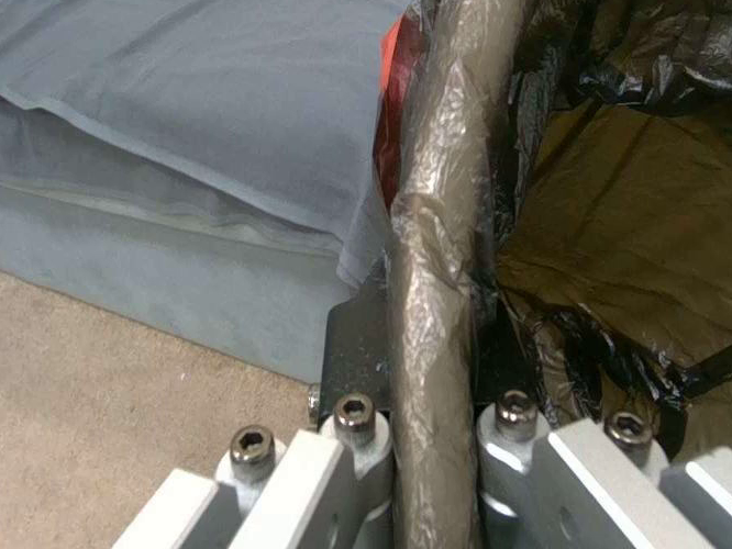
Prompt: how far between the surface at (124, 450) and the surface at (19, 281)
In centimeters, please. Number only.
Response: 35.7

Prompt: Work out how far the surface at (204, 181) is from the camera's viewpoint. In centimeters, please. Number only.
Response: 45.6

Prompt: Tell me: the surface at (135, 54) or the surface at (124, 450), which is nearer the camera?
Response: surface at (135, 54)

